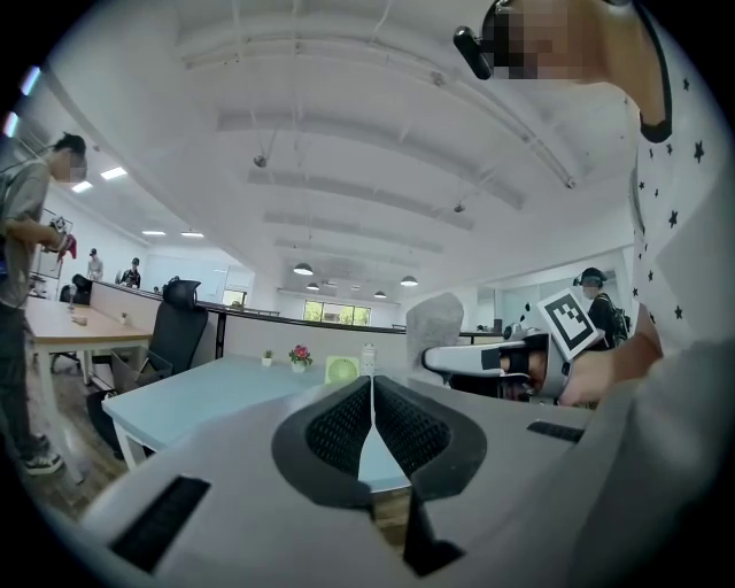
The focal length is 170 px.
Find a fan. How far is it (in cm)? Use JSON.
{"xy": [340, 370], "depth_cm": 63.0}
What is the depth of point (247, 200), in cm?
314.8
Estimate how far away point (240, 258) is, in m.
3.728
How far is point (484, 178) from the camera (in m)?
2.408
